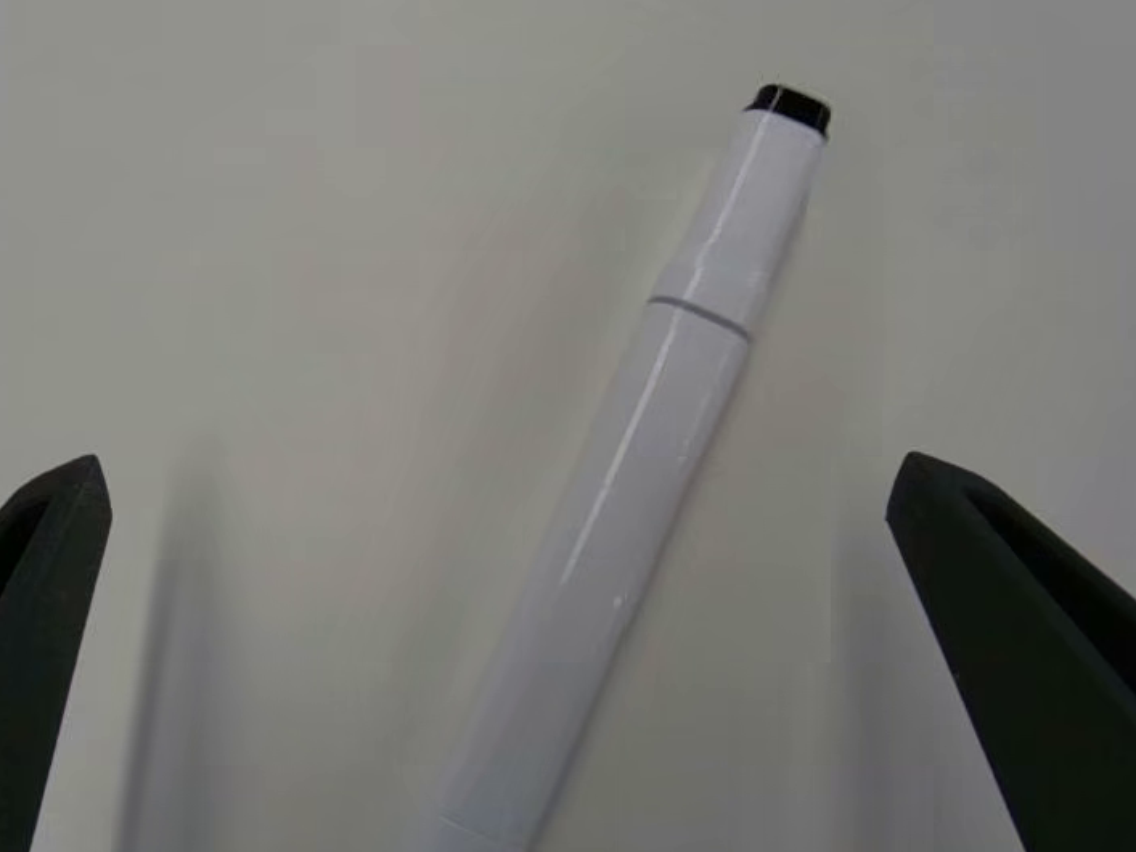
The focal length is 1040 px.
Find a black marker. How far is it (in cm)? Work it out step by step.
Pixel: (614, 555)
Edge pixels: (535, 560), (638, 605)
Apparent size = sqrt((638 - 535)^2 + (605 - 560)^2) = 112 px
Real size: about 1.6 cm
Depth = focal length * real size / apparent size = 1040 * 1.6 / 112 = 14.9 cm
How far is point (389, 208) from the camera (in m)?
0.163
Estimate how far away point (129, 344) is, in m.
0.163
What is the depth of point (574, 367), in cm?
16.0
